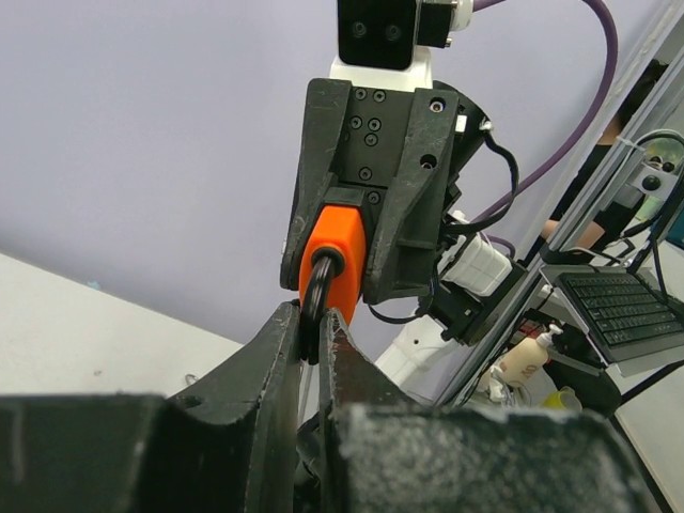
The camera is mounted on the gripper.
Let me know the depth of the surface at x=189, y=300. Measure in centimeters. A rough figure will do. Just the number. 91
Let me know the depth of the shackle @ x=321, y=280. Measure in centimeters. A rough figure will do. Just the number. 15
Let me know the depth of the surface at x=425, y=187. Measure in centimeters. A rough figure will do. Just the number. 20
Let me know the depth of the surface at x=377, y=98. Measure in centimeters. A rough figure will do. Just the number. 24
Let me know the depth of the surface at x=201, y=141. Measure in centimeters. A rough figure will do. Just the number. 77
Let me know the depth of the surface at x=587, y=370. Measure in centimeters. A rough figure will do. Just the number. 142
